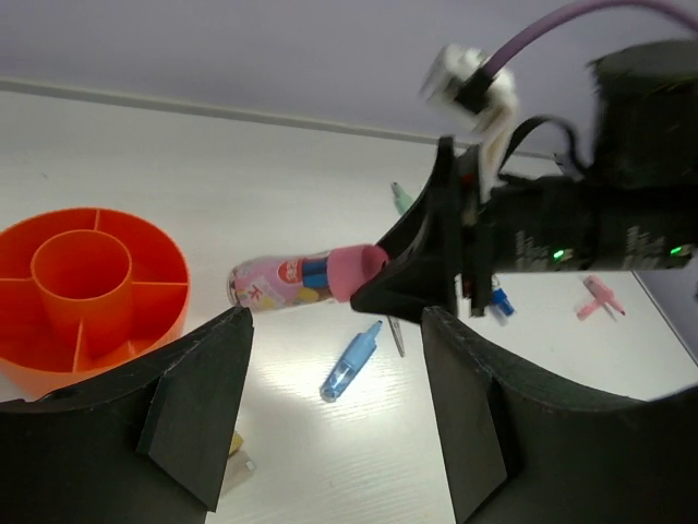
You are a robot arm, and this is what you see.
Can you tell how far the spot at pixel column 94, row 317 is from the camera (cm)? A rough figure will do. About 31 centimeters.
Which is closest to the camera between the spot at pixel column 115, row 437 and the spot at pixel column 88, row 166? The spot at pixel column 115, row 437.
Could you estimate how far the spot at pixel column 652, row 450 is from the camera (cm)? A rough figure will do. About 4 centimeters.
